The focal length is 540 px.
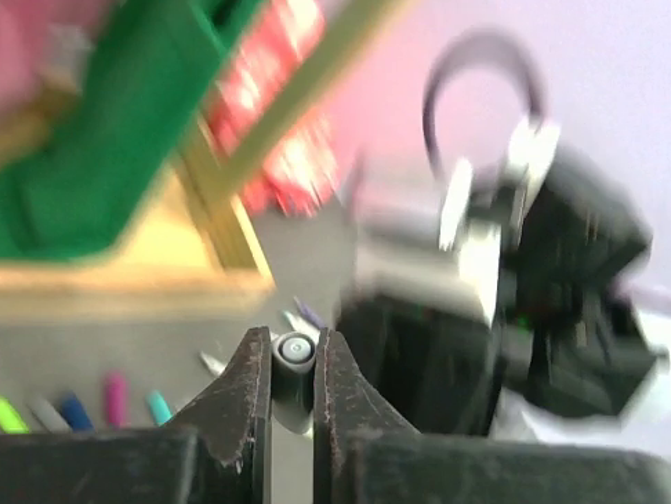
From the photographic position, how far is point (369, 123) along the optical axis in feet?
2.814

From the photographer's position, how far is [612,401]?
0.298 metres

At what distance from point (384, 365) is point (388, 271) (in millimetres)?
40

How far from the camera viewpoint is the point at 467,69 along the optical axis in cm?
77.1

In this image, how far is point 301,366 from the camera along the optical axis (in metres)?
0.111

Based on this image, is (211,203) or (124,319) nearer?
(124,319)

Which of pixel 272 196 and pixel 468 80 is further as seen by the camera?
pixel 468 80

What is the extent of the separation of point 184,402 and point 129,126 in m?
0.242

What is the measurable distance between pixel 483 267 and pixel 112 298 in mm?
312

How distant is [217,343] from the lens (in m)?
0.511

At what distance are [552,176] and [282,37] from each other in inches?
18.75

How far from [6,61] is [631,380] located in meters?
0.476

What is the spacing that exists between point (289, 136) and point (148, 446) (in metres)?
0.482

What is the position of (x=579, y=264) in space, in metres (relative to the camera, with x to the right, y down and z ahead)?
(0.115, 0.006, 0.265)

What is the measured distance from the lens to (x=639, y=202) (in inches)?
27.45

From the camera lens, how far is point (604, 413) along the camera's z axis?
296 millimetres

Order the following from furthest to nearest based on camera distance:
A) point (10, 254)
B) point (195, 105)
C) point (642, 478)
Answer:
point (10, 254), point (195, 105), point (642, 478)

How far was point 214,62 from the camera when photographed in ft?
0.849

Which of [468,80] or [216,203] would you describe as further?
[468,80]

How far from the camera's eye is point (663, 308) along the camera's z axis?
0.329 m

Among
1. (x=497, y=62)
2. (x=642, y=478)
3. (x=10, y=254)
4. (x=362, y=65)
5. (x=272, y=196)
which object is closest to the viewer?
(x=642, y=478)

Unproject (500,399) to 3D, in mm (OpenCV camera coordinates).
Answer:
(69, 62, 228)

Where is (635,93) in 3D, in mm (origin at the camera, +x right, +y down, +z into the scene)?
(359, -190, 681)
